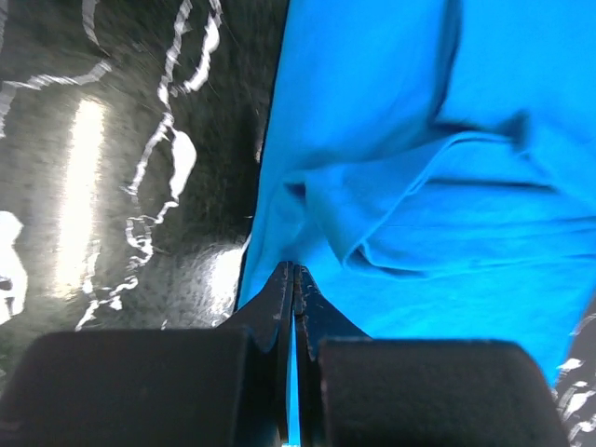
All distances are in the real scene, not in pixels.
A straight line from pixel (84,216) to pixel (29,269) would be 0.032 meters long.
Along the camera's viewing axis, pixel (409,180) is 0.145 meters out.
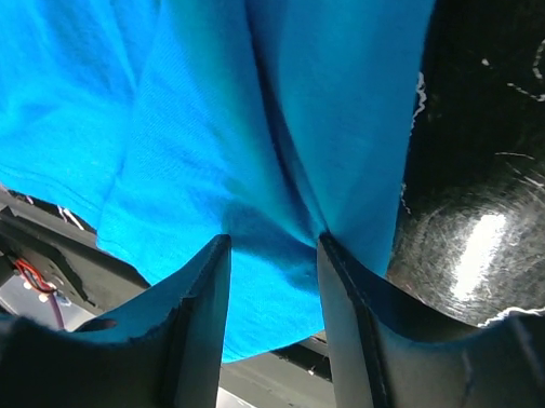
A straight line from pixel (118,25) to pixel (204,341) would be 0.092 meters long.
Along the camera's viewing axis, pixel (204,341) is 0.097 meters out.
